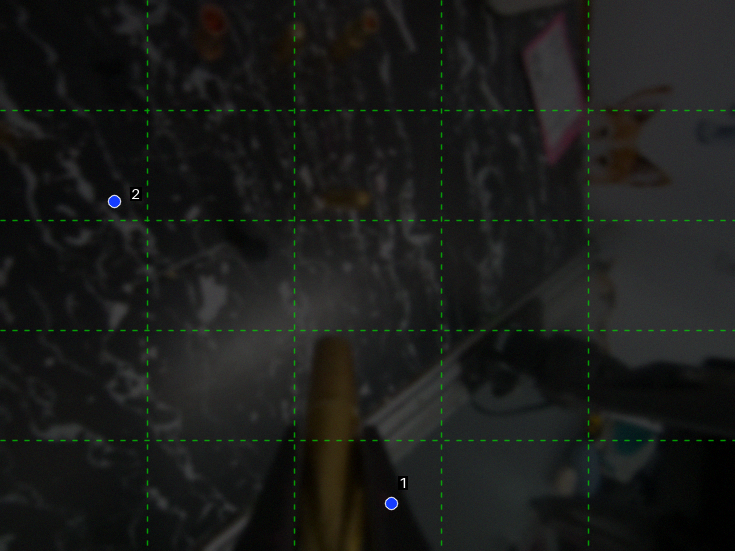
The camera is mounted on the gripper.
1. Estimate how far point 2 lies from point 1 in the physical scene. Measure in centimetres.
27.5 cm.
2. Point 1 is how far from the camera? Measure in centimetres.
6.7 cm.
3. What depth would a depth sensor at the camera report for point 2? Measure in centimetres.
22.2 cm.
